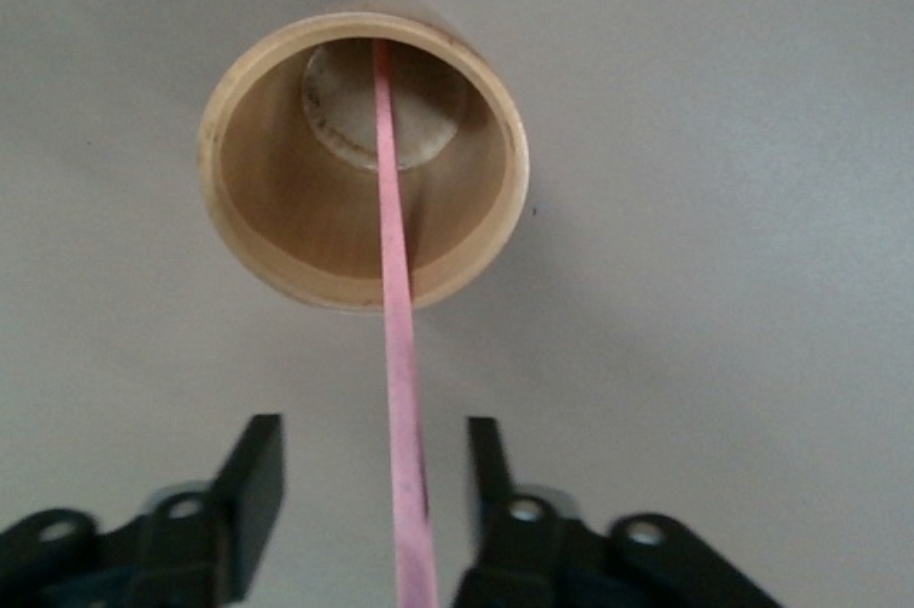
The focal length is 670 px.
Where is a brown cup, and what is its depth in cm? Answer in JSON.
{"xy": [289, 118], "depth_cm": 24.7}
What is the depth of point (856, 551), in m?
0.381
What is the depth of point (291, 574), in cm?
37.6
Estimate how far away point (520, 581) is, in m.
0.092
